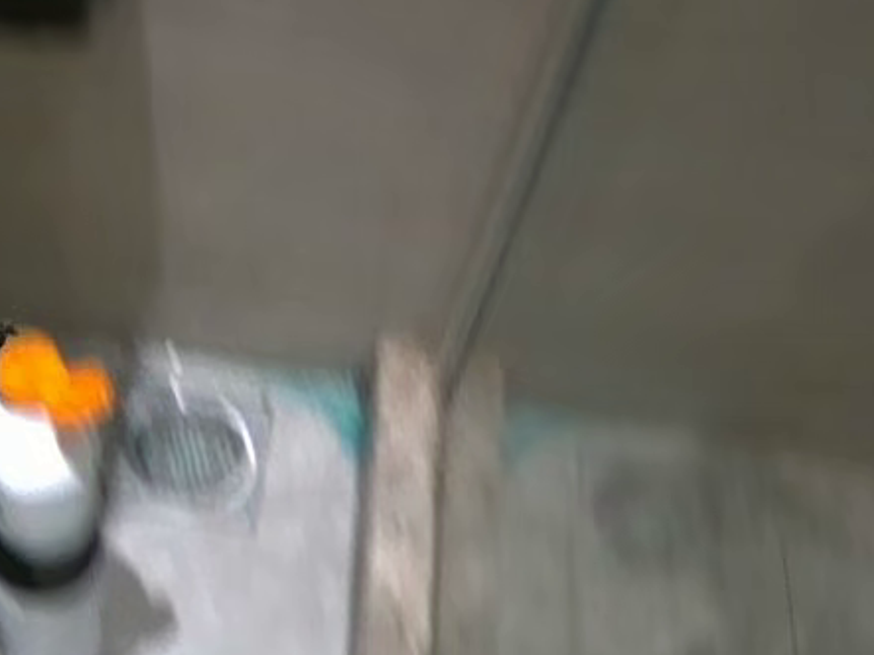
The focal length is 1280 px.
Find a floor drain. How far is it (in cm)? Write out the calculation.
Position in the image: (188, 450)
Edges: (125, 452), (253, 452)
Apparent size = 253 − 125 = 128 px
Actual size ≈ 8.7 cm
Depth = focal length × actual size ÷ apparent size = 1280 × 8.7 ÷ 128 = 87.0 cm
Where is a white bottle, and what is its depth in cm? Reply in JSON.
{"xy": [38, 484], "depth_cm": 57.1}
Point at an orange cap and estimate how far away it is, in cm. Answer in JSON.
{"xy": [38, 375], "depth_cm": 57.6}
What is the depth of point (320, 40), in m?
0.630
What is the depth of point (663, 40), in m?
0.597
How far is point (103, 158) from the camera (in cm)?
70.1
